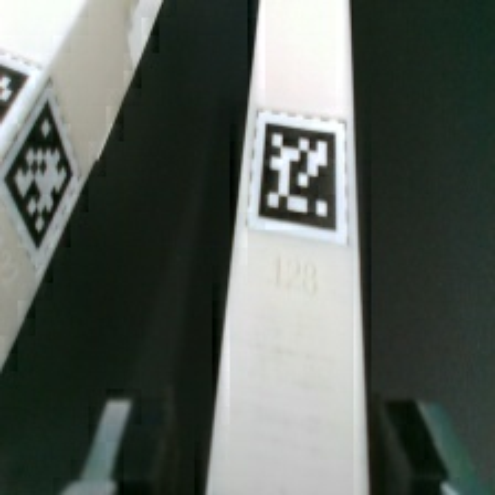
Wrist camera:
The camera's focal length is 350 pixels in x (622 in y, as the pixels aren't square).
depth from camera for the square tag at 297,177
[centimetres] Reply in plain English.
Looking through the camera, the square tag at 297,177 is about 9.4 cm away.
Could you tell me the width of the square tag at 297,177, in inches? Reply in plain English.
Width-wise, the square tag at 297,177 comes in at 1.0 in.
